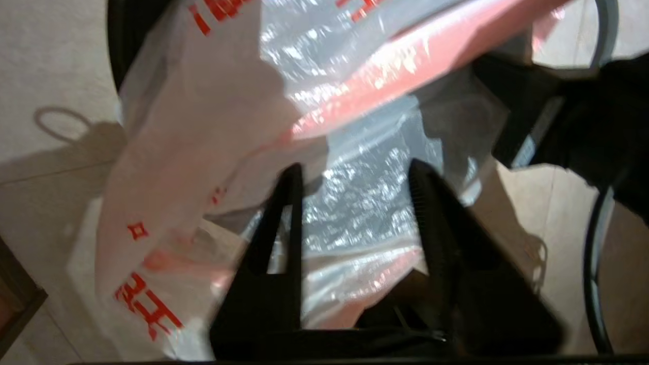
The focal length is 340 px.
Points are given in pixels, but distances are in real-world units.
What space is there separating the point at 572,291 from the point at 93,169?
1021 mm

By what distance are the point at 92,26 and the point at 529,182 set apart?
73.7 centimetres

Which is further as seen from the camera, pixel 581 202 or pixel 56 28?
pixel 581 202

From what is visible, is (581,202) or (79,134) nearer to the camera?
(79,134)

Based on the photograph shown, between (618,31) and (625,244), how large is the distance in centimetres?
50.7

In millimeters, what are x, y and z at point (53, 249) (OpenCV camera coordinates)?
(-400, 98, 488)

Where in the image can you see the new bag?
[357, 203]

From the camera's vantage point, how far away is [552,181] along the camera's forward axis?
65.3 centimetres

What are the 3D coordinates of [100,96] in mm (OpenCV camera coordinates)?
(-286, -110, 425)

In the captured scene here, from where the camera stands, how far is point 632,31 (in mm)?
556

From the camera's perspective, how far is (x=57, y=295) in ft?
1.695

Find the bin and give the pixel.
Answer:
(116,43)

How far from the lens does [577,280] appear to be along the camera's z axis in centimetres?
78.9

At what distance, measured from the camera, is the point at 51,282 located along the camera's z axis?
0.507m

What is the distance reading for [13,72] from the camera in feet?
1.303

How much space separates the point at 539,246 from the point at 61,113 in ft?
2.896

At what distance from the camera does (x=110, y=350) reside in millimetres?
576

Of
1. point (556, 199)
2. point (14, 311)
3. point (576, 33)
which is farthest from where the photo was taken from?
point (556, 199)

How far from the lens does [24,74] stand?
1.312 ft
